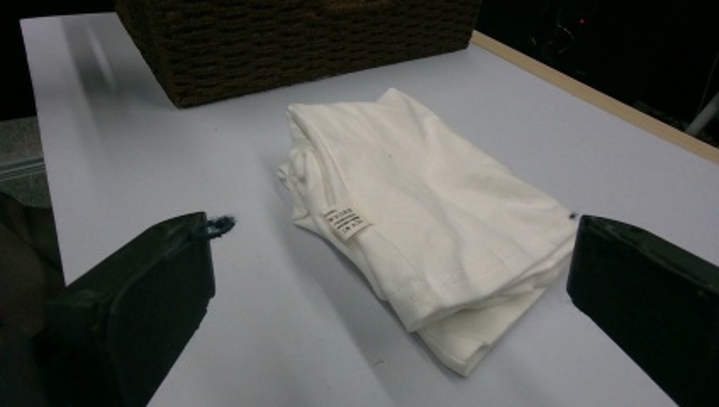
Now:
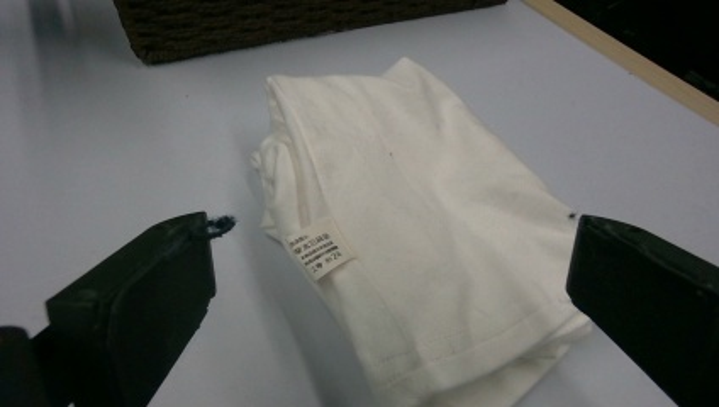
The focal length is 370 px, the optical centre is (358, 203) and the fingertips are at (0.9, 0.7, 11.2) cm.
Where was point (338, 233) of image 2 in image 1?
[358, 207]
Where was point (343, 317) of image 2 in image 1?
[369, 264]
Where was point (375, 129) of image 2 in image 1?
[376, 138]
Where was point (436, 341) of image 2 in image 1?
[441, 274]
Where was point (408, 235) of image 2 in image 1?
[410, 208]
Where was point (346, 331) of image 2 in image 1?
[372, 273]
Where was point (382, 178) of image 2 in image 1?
[385, 172]
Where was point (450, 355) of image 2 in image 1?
[452, 283]
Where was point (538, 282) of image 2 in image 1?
[513, 238]
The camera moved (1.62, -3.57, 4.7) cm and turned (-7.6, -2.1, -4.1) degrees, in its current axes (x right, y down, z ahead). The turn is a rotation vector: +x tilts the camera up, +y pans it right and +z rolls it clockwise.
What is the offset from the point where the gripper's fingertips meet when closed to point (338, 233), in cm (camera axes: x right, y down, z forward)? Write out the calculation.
Same point in image 1: (358, 207)
Lens distortion: small
Without the rotation = (358, 207) rotated by (7.6, 2.1, 4.1) degrees = (373, 158)
Shift in y = 158 - 233 = -75 px
Pixels from centre = 158 - 203 = -45 px
Depth = (focal length · move down - pixels from centre · move ahead) / shift = (370 · (-3.57) - (-45) · 4.7) / (-75) = (-1320.9 - (-211.5)) / (-75) = -1109.4 / (-75) = 14.8 cm
Right of the camera = (x - centre x) · depth / focal length = (338 - 358) · 14.8 / 370 = -0.8 cm
Down from the camera = (y - centre y) · depth / focal length = (233 - 203) · 14.8 / 370 = 1.2 cm
From the fingertips = (right, down, depth) - fingertips = (-0.8, 1.2, 14.8) - (0.9, 0.7, 11.2) = (-1.7, 0.5, 3.6) cm
Is that point where the fingertips would close? no
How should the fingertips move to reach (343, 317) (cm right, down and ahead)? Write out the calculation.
Same point in image 1: (369, 264)
Lens distortion: small
Without the rotation = (369, 264) rotated by (7.6, 2.1, 4.1) degrees = (380, 216)
Shift in y = 216 - 317 = -101 px
Pixels from centre = 216 - 203 = 13 px
Depth = (focal length · move down - pixels from centre · move ahead) / shift = (370 · (-3.57) - 13 · 4.7) / (-101) = (-1320.9 - 61.1) / (-101) = -1382 / (-101) = 13.7 cm
Right of the camera = (x - centre x) · depth / focal length = (343 - 358) · 13.7 / 370 = -0.6 cm
Down from the camera = (y - centre y) · depth / focal length = (317 - 203) · 13.7 / 370 = 4.2 cm
From the fingertips = (right, down, depth) - fingertips = (-0.6, 4.2, 13.7) - (0.9, 0.7, 11.2) = (-1.5, 3.5, 2.5) cm
Is that point where the fingertips would close? no
